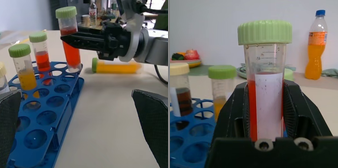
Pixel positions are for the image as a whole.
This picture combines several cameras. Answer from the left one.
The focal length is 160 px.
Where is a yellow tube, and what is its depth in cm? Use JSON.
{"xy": [114, 66], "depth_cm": 37.8}
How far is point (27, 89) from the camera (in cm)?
27.9
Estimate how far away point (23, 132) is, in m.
0.194
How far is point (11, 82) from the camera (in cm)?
30.6
